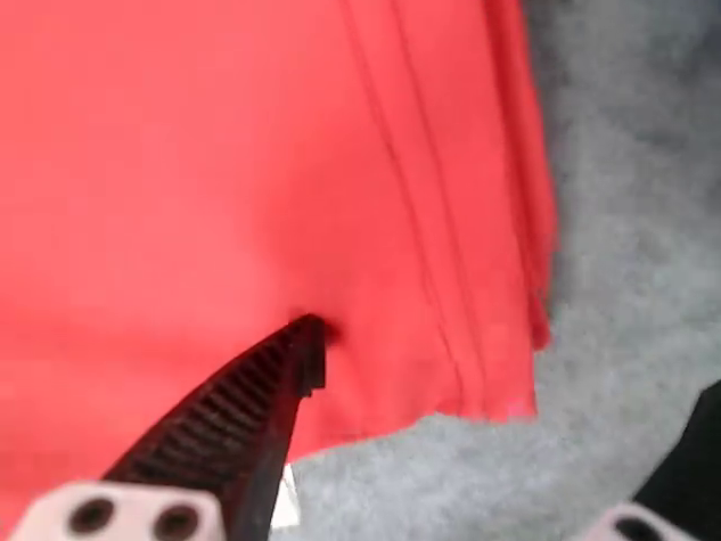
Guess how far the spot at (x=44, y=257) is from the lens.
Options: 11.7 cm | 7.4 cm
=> 11.7 cm
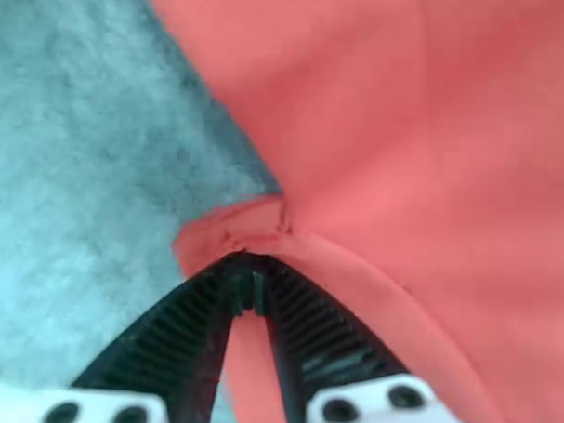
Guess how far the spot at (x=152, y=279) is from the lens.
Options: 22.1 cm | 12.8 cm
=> 12.8 cm
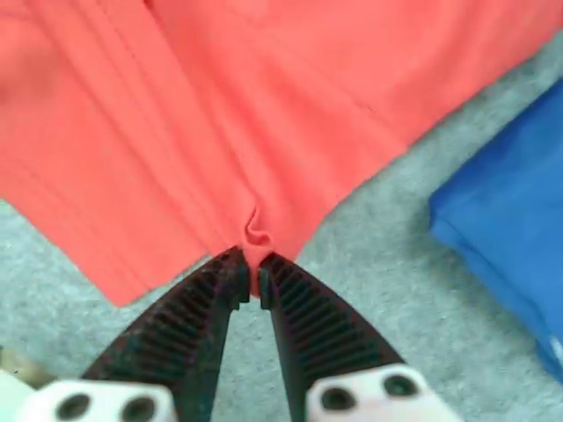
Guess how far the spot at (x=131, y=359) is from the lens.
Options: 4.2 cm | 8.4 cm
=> 8.4 cm
